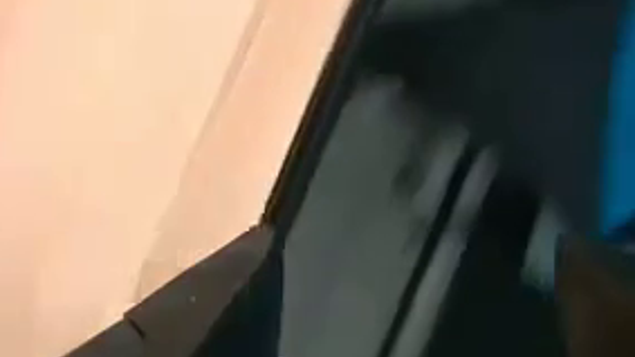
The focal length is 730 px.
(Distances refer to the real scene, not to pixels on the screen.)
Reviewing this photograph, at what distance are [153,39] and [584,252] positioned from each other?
21.2cm

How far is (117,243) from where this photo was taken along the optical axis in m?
0.291

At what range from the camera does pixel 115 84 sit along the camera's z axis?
0.876 feet

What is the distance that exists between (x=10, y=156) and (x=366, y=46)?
0.578 feet

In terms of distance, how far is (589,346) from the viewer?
0.092 meters

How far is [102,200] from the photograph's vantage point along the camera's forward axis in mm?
280

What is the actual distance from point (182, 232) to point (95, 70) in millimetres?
83

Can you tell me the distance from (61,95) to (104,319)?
96 millimetres

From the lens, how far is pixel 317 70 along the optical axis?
1.110ft

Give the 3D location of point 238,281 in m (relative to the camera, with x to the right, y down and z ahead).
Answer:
(-0.009, 0.012, 0.084)

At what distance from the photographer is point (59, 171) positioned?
0.263 metres

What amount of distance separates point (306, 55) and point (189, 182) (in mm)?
78

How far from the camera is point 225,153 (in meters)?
0.315

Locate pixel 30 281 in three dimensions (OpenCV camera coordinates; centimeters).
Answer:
(-10.3, 3.7, 27.0)

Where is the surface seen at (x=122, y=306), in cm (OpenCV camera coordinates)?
(-7.9, 5.1, 30.3)

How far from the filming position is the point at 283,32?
1.034 ft

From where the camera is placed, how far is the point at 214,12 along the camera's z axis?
0.939ft
